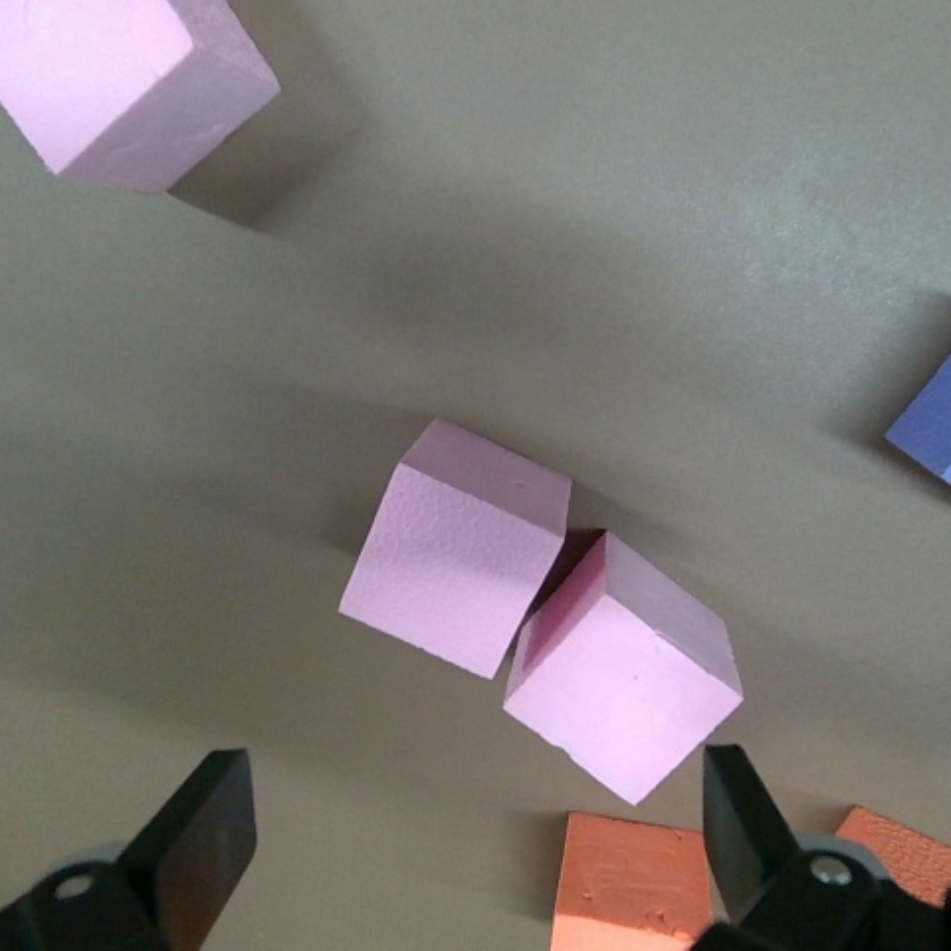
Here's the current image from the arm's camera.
Operator: Suppose the pink foam cube located at (121, 90) was accidentally set down in the orange block located at (633, 892)'s spot. To return it, should it go left or right in this view? Return JSON.
Robot: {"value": "left"}
Operator: Dragging the orange block located at (633, 892) to the left in the image: toward the centre or away from the centre? Return JSON.
Robot: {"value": "toward the centre"}
Operator: If my eyes are on the pink block located at (625, 678) and I'm where the camera is, should I glance right or left to spot the pink foam cube located at (121, 90)? Return JSON.
Robot: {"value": "left"}
Operator: A scanner reads this picture one horizontal line at a time, beginning with the top line. Which of the pink block located at (625, 678) or the orange block located at (633, 892) does it reach first? Return JSON.
Robot: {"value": "the pink block"}
